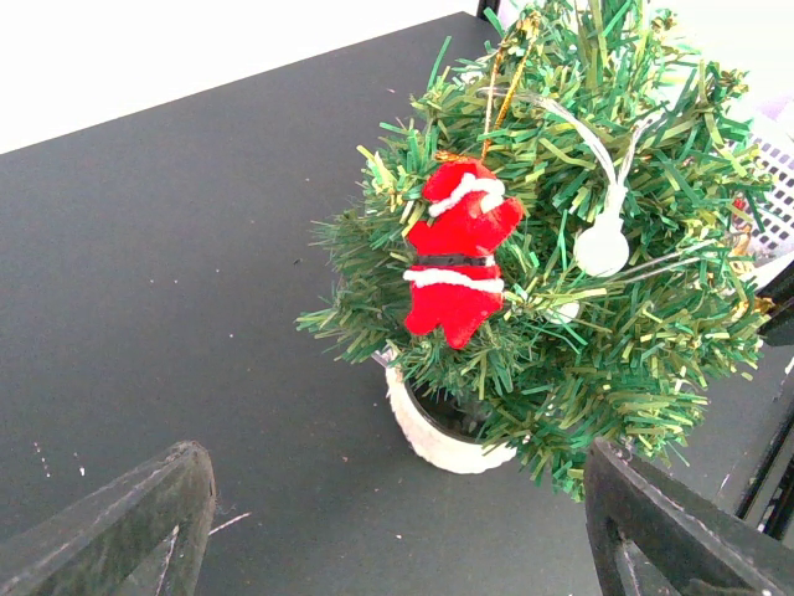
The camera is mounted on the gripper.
gap fingertips the white ball at <602, 245> (meters) = 0.089
the red Santa ornament at <455, 273> forward offset from the fingertips along the approach axis (meters) = 0.064
end effector line-up move for the red Santa ornament at <455, 273> (meters) = right 0.015, then up 0.016
